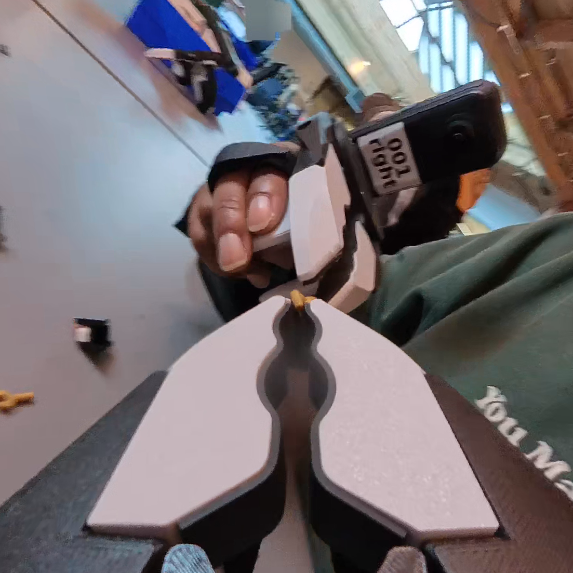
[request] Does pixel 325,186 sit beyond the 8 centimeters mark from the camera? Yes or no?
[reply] yes
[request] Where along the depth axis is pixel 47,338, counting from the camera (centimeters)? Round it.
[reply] about 20 centimeters
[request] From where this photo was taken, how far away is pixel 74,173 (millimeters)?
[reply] about 338 millimeters
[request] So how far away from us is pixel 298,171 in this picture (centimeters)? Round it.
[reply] about 19 centimeters
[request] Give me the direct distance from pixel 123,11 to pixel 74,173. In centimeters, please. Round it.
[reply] about 95 centimeters
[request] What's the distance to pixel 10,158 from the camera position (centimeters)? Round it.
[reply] about 29 centimeters
